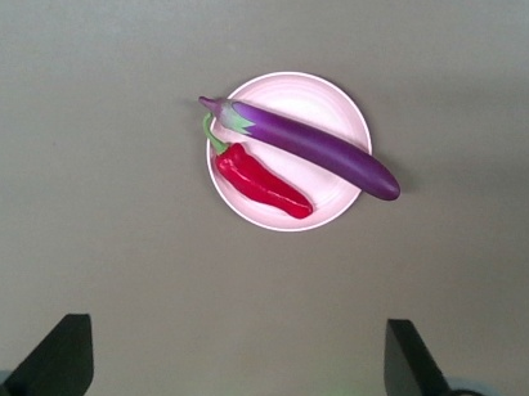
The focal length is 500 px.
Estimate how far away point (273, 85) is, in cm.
59.9
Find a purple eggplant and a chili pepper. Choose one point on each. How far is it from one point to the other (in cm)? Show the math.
Purple eggplant: pixel (301, 140), depth: about 56.5 cm
Chili pepper: pixel (245, 172), depth: about 60.0 cm
Difference across the image: about 7.6 cm
Depth difference = 60.0 - 56.5 = 3.5 cm
Total distance = sqrt(difference across the image^2 + depth difference^2) = sqrt(7.6^2 + 3.5^2) = 8.4 cm
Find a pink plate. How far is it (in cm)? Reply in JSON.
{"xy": [305, 97], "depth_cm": 60.5}
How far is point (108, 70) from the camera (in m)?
0.619
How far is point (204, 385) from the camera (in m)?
0.727
